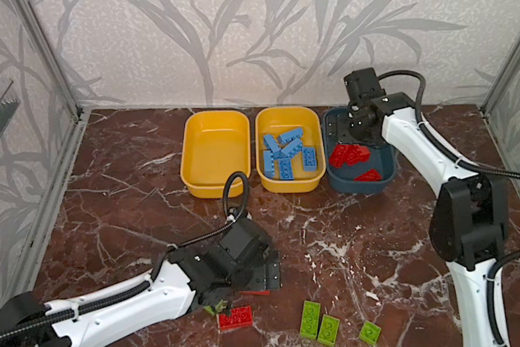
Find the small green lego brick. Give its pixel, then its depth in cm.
(370, 333), 82.8 cm
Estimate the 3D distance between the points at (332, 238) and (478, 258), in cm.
38.3
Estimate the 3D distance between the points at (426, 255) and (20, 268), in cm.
90.5
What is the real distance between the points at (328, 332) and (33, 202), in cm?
76.6
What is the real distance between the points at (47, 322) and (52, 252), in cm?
58.8
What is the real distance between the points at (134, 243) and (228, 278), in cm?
40.6
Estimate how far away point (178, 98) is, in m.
1.25
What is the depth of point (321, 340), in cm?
82.2
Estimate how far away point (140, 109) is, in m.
1.23
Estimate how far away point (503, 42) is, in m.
1.11
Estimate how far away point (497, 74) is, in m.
1.19
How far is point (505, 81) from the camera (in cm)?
116.5
